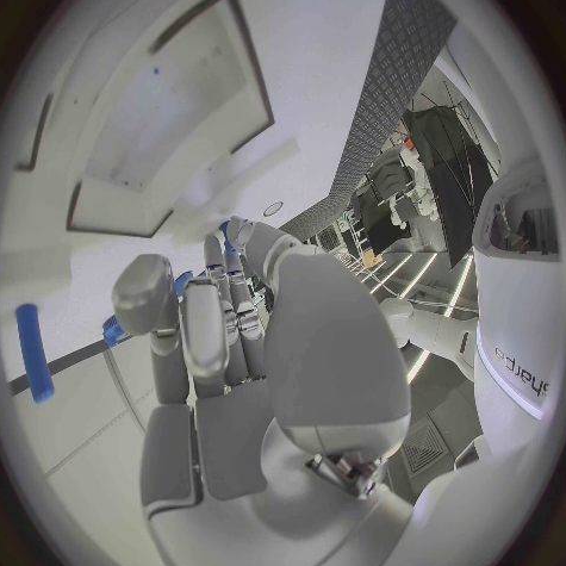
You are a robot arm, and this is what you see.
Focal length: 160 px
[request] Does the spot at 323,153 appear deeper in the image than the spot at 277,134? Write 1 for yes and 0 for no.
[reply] 1
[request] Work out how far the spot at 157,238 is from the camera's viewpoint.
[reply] 8.7 cm
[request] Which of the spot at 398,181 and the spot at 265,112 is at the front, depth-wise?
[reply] the spot at 265,112
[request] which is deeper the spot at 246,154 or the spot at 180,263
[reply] the spot at 180,263
